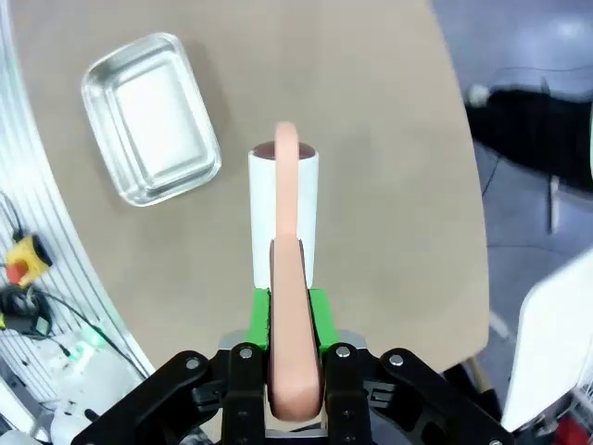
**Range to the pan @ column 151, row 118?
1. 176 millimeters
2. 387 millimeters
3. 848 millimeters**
2. 387 millimeters

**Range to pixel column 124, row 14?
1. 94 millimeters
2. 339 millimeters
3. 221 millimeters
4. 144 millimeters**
2. 339 millimeters

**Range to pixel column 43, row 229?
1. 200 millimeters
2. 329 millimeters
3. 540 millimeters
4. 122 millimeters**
3. 540 millimeters

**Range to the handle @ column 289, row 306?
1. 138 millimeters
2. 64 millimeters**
1. 138 millimeters

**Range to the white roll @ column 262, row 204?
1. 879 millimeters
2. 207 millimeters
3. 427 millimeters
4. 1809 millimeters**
2. 207 millimeters

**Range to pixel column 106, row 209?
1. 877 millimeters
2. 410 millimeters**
2. 410 millimeters

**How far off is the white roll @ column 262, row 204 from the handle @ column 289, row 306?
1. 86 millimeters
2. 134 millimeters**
1. 86 millimeters

